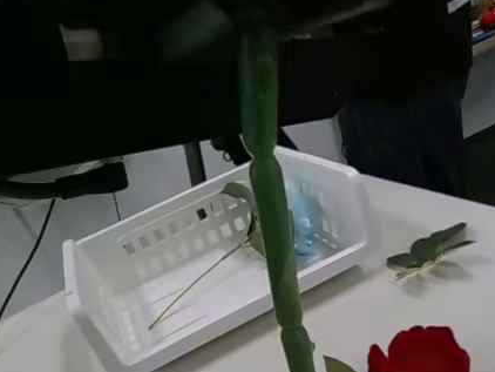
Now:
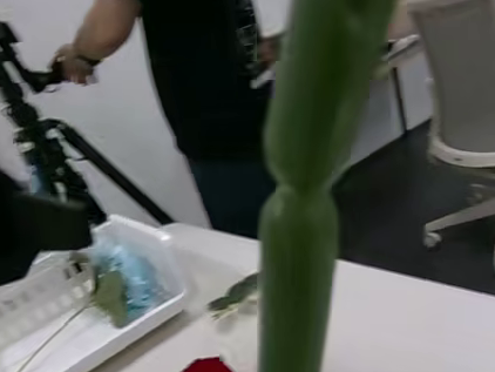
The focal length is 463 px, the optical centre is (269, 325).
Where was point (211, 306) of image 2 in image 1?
[390, 263]
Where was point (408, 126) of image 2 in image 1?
out of view
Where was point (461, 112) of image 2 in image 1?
out of view
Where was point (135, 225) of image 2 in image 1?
[308, 158]
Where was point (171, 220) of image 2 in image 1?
hidden
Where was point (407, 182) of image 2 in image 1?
out of view
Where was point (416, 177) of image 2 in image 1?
out of view
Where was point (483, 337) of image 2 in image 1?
out of view
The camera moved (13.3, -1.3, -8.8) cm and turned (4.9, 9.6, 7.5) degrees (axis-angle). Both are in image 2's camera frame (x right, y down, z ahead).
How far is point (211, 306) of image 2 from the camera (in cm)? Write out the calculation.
Match in image 1: (390, 263)
Lens distortion: small
Corrected for the turn = (390, 263) rotated by (-4.9, -9.6, -7.5) degrees = (303, 294)
Parallax in x = 303 - 211 = 92 px
Pixels from centre = 303 - 269 = 34 px
Depth = (focal length * move right - pixels from centre * move ahead) / parallax = (463 * 13.3 - 34 * (-8.8)) / 92 = (6157.9 - (-299.2)) / 92 = 6457.1 / 92 = 70.2 cm
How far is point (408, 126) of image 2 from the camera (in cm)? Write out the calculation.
Match in image 1: out of view, so can't triangulate
Depth by eye ~ 330.1 cm
